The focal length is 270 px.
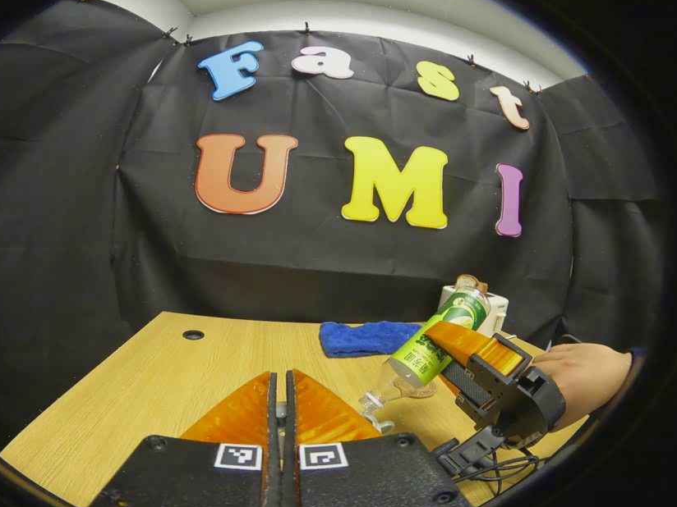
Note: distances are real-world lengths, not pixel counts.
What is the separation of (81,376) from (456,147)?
1447 mm

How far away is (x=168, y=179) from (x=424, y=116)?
864 mm

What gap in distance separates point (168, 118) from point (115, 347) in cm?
87.7

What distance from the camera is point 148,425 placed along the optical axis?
19.5 cm

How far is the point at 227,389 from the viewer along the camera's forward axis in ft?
1.10

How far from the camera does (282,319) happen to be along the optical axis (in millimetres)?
705

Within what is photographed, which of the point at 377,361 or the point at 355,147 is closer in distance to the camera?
the point at 377,361

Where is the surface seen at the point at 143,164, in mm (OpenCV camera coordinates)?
(-571, -328, 594)

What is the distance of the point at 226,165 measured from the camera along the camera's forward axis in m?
0.68

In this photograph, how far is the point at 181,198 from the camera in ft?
2.11

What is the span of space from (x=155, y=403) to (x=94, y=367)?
520 millimetres

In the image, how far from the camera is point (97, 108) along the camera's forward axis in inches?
16.20

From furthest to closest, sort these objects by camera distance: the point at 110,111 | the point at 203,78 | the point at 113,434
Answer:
1. the point at 203,78
2. the point at 110,111
3. the point at 113,434

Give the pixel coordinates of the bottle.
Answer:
(423,352)

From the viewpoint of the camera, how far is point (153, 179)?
609mm

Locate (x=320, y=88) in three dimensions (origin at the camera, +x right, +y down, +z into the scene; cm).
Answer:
(-2.0, -62.8, 71.9)

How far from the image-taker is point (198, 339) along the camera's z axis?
0.49 m

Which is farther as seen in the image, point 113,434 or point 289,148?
point 289,148
